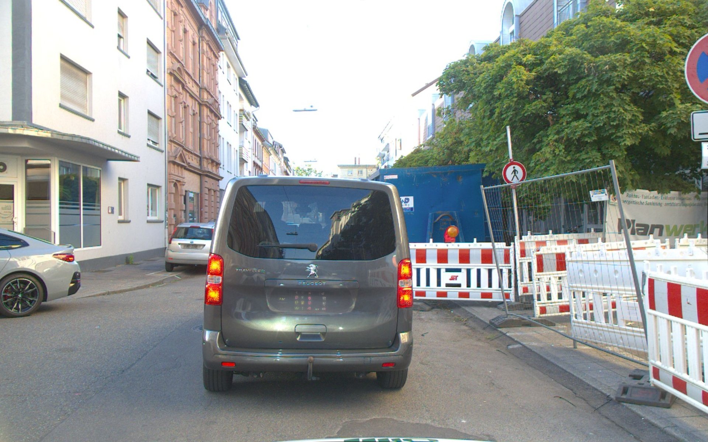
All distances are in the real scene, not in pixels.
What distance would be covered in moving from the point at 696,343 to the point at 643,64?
5441 millimetres

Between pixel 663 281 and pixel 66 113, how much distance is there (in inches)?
616

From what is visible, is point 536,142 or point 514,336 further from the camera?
point 536,142

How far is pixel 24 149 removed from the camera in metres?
14.1

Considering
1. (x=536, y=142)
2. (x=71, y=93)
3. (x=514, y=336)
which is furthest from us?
(x=71, y=93)

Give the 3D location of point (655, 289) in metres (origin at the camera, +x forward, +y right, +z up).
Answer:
(4.99, 2.48, -0.58)

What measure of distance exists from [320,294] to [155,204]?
22.4m

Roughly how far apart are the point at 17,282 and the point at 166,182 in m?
17.1

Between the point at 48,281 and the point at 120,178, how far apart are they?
11586 millimetres

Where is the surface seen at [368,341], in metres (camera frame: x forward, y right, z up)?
(4.97, 0.08, -0.99)

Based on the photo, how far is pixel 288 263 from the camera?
4853 mm

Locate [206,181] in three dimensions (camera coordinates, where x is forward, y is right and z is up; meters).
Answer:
(33.82, -8.72, 1.97)

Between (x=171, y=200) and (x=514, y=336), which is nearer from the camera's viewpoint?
(x=514, y=336)

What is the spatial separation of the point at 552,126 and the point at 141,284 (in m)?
9.95

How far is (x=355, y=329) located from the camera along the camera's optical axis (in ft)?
16.2

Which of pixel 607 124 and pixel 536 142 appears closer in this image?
pixel 607 124

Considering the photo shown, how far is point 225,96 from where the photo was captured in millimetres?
42364

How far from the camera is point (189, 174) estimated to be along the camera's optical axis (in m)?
30.6

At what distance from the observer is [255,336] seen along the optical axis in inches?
191

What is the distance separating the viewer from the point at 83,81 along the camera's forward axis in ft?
57.6

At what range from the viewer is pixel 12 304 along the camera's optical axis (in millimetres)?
9501

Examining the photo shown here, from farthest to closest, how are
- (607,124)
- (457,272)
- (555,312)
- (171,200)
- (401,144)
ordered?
(401,144) > (171,200) > (457,272) > (607,124) > (555,312)

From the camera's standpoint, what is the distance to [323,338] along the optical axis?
4891mm
